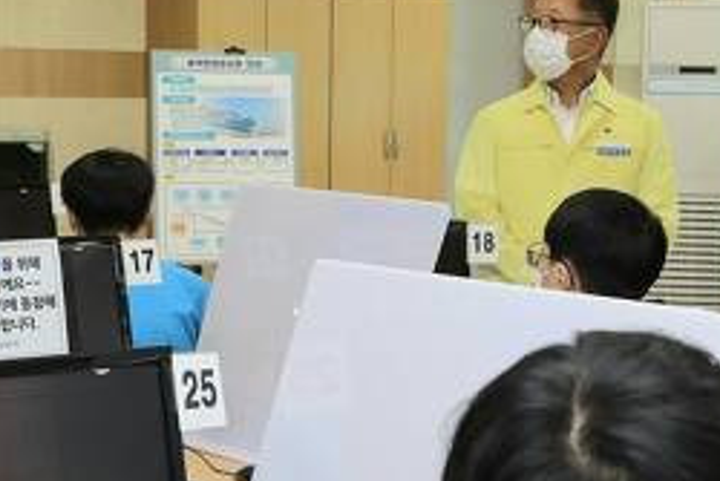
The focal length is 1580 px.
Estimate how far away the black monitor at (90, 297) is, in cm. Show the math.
Edges: (89, 240), (101, 357)
True size ≈ 21.6 cm
Apparent size = √((101 - 89)² + (357 - 240)²) = 118 px
Depth = focal length × true size / apparent size = 1580 × 21.6 / 118 = 289.2 cm
